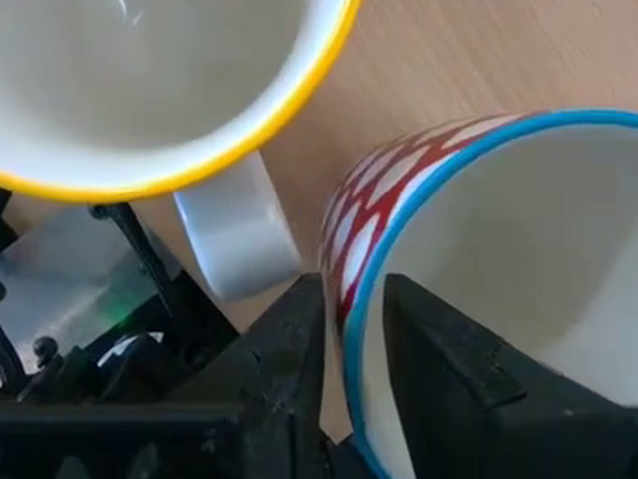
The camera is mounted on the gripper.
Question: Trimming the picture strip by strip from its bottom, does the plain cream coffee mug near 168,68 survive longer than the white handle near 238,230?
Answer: yes

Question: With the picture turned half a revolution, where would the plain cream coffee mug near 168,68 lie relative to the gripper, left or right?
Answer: right

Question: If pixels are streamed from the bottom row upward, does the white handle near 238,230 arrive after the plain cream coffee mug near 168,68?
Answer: no

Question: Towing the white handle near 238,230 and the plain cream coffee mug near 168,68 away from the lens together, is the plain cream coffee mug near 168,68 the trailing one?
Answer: no

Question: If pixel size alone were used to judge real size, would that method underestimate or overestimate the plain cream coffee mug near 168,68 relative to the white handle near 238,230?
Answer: underestimate

